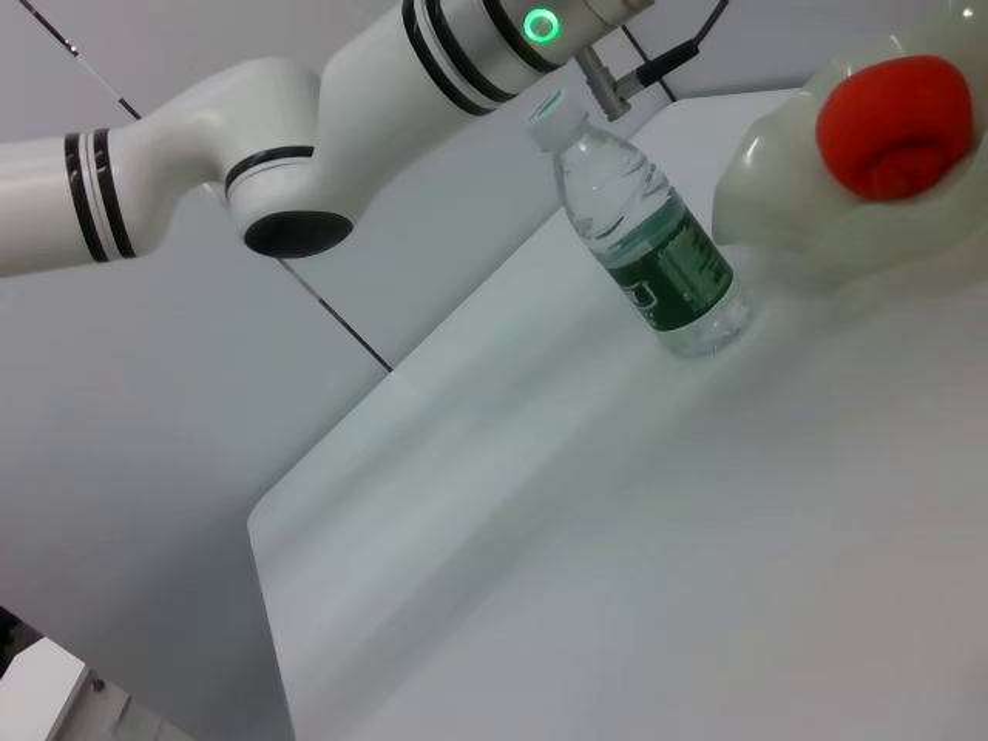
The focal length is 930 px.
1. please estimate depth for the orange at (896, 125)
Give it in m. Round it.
0.53 metres.
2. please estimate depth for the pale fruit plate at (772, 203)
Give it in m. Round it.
0.60 metres.
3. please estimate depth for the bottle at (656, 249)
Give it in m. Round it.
0.54 metres.
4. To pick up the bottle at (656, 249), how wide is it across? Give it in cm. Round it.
6 centimetres.
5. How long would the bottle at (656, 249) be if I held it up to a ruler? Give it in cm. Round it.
18 centimetres.
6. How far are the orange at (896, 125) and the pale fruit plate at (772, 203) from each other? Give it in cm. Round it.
9 centimetres.
